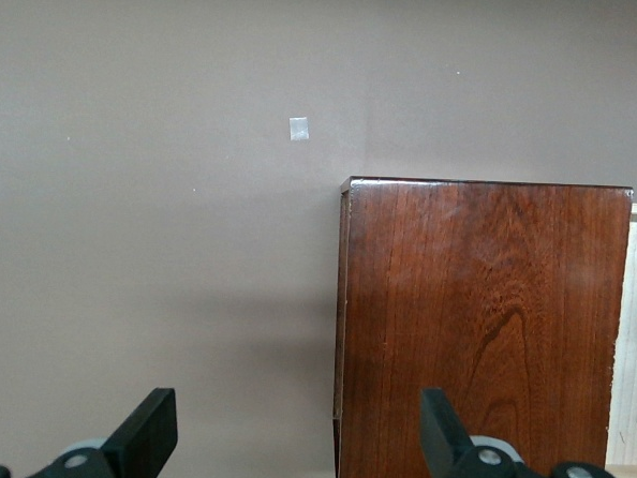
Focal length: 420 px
the spot at pixel x=166, y=105 z-depth: 22.2 inches
the spot at pixel x=524, y=138 depth estimate: 22.4 inches
which nearer the spot at pixel x=427, y=270 or the spot at pixel x=121, y=203: The spot at pixel x=427, y=270
